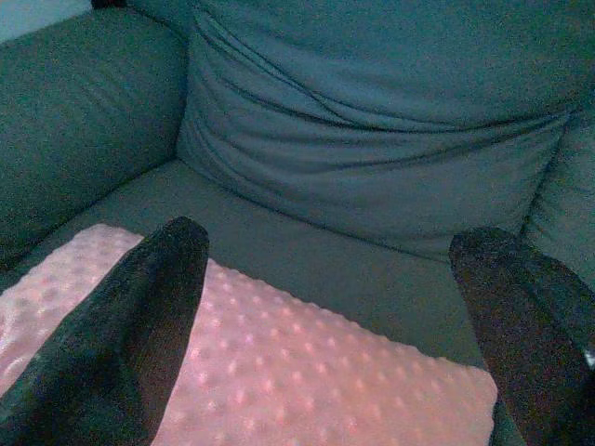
Give me the range from the camera to the spot at pixel x=246, y=118. roughly 48.9 centimetres
Give me the range from the camera to the spot at pixel x=466, y=85. roughly 40.3 centimetres
Give me the range from the camera to the spot at pixel x=564, y=106. roughly 42.0 centimetres
Give me the range from the camera to the spot at pixel x=182, y=312. roughly 8.3 centimetres
Give me the range from the camera to the spot at pixel x=350, y=209. roughly 47.9 centimetres
Give me the range from the camera to the spot at pixel x=431, y=84. roughly 40.9 centimetres
Depth reading at the spot at pixel x=422, y=44? roughly 39.1 centimetres
